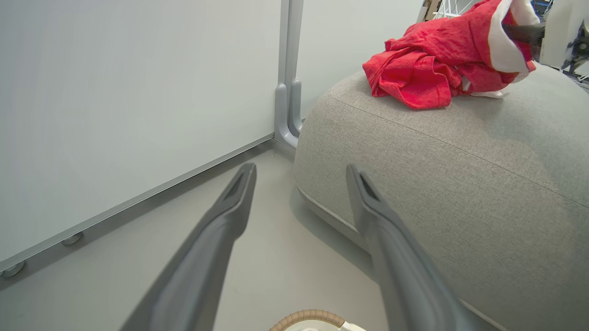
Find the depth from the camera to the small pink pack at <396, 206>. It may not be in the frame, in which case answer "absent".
absent
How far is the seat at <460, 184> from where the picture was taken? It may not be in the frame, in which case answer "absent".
28.5 centimeters
